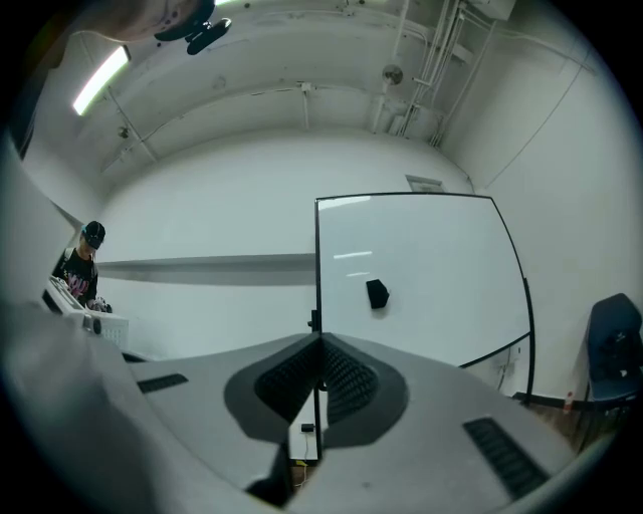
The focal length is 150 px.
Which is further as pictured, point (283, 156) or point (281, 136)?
point (281, 136)

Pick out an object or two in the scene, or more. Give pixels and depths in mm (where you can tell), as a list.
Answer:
- eraser [377,294]: 558 mm
- person [81,272]

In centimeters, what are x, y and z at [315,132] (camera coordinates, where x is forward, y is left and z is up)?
(145.4, 7.6, 142.4)

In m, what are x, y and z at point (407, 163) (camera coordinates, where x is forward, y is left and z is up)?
(1.306, -0.875, 0.962)

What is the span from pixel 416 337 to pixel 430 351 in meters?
0.088

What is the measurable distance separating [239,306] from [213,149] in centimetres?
182.9

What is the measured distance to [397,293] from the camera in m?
0.575

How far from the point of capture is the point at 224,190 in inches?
41.17

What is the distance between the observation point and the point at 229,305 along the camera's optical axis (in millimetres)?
871

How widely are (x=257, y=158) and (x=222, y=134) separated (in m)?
0.946

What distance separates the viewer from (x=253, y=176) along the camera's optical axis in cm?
110.7

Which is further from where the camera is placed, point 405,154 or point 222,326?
point 405,154

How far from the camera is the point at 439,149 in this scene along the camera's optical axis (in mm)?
1528

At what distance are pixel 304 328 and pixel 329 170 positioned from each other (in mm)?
1203

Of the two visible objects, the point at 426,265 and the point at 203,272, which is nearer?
the point at 426,265

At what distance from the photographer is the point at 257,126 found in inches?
56.51

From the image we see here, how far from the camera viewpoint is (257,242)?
34.05 inches

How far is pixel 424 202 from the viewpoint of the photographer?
711mm
